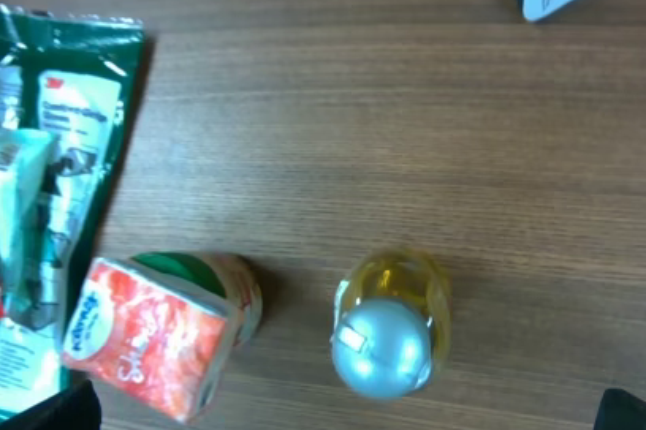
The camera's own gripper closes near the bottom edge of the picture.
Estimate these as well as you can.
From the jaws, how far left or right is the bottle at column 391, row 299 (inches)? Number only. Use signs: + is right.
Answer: 0.6
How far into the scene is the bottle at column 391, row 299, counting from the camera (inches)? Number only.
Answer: 6.6
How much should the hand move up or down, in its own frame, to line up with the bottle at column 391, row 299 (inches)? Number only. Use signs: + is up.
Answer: -0.8
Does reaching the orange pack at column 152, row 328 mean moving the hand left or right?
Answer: left
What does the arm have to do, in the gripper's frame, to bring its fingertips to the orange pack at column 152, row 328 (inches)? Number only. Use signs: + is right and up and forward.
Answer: (-3.4, -2.6, 4.6)
